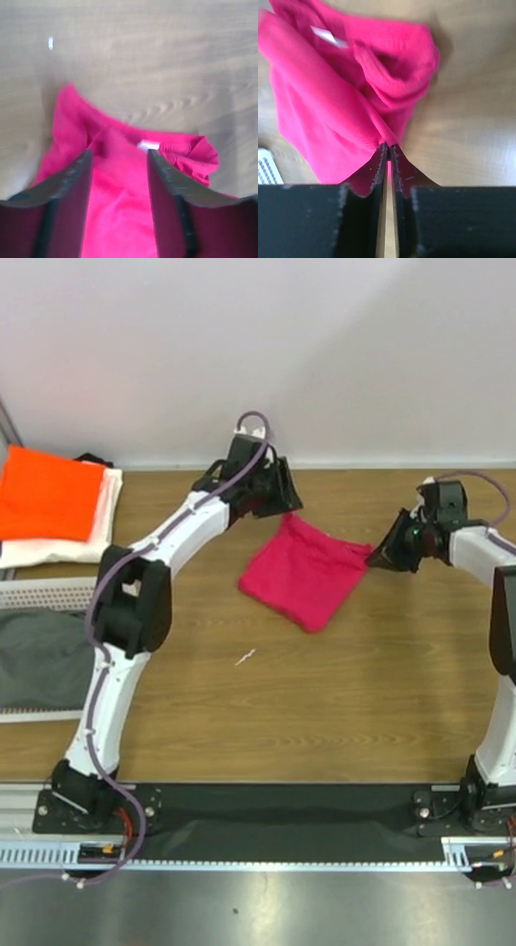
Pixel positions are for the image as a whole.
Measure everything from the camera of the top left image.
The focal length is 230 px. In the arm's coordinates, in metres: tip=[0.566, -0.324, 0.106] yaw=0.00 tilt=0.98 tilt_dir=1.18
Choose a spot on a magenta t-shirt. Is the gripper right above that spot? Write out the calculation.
Magenta t-shirt: pixel (64, 126)
Going straight down, the gripper lands at: (81, 147)
Offset right in the image ~ -0.016 m
Offset up in the image ~ 0.020 m
Image right, in the arm's axes = (cos(yaw), sin(yaw)) = (cos(0.00), sin(0.00)) = (1.000, 0.000)
Image up, in the arm's axes = (-sin(yaw), cos(yaw)) = (0.000, 1.000)
Move = offset right * image right + offset up * image up = -0.016 * (1.000, 0.000) + 0.020 * (0.000, 1.000) = (-0.016, 0.020) m
New position = tip + move = (0.566, -0.324) + (-0.016, 0.020) = (0.550, -0.304) m
Length of the move = sqrt((-0.016)**2 + 0.020**2) = 0.026 m
Lined up (within 0.02 m)? 0.026 >= 0.02, so no
